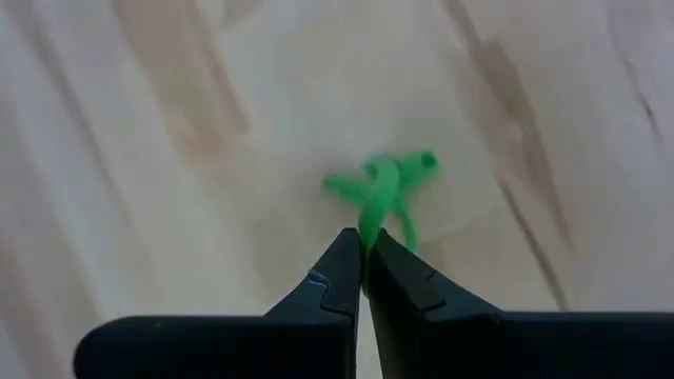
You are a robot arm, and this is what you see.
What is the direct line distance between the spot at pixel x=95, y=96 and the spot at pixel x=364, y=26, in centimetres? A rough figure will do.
about 15 cm
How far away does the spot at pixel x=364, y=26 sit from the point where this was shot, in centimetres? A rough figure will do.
about 15 cm
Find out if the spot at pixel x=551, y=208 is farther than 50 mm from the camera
yes
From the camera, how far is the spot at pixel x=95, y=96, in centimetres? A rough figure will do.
about 19 cm
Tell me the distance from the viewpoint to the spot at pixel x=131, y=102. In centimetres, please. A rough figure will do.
about 18 cm
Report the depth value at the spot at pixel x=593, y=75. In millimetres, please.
about 129 mm
